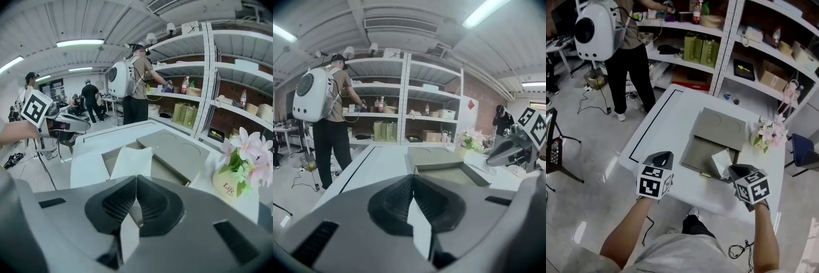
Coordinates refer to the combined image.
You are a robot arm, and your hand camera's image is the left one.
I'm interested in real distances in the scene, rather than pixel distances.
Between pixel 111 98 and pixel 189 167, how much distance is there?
3919 millimetres

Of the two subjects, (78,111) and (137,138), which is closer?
(137,138)

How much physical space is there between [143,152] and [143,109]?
1.00 metres

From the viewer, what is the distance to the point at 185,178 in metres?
0.17

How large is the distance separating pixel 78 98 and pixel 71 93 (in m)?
2.69

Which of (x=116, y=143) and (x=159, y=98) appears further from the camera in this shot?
(x=159, y=98)

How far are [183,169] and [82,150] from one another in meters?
0.40

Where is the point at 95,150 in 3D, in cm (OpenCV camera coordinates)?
(-18.1, 6.3, 33.4)

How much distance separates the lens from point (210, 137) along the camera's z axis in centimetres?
76.1

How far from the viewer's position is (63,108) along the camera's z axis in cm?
234.8

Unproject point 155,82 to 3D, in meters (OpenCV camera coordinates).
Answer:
(0.491, -1.405, 1.839)

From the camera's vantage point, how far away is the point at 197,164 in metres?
0.20

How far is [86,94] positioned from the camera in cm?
216.5

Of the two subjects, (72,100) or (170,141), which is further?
(72,100)

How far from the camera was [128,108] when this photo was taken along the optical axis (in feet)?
3.74

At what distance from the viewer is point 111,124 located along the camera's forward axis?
265.2 cm

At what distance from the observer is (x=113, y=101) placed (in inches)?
123.95
